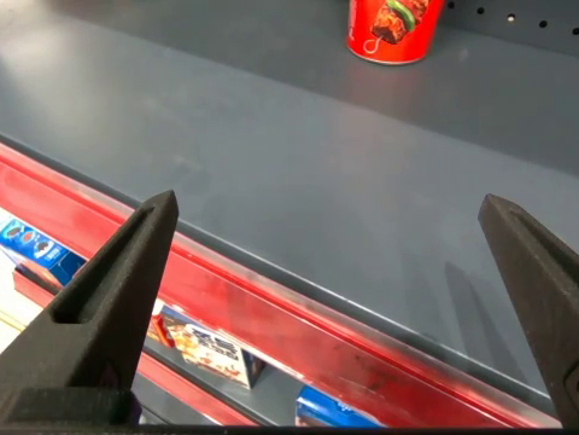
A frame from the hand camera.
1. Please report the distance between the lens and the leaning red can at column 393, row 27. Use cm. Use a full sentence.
From where the picture was taken, the leaning red can at column 393, row 27 is about 28 centimetres away.
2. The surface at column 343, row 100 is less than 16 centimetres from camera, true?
No
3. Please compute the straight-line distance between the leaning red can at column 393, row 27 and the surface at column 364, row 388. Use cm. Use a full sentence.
As the crow flies, the leaning red can at column 393, row 27 to the surface at column 364, row 388 is 24 centimetres.
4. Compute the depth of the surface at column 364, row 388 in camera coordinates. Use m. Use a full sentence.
The camera is separated from the surface at column 364, row 388 by 0.17 metres.
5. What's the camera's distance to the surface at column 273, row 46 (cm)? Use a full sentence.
The estimated depth of the surface at column 273, row 46 from the camera is 29 centimetres.
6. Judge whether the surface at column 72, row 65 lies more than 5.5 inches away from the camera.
Yes
